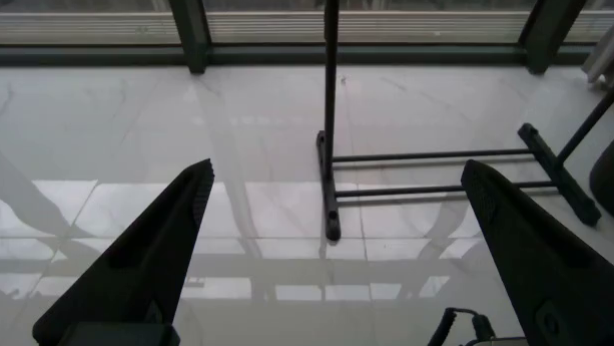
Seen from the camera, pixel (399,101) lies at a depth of 1273 mm.
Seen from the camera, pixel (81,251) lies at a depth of 828 mm.
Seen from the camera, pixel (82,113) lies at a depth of 1207 mm.
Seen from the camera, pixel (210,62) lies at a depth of 1429 mm.
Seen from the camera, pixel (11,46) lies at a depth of 1432 mm.
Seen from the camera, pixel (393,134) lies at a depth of 1140 mm.
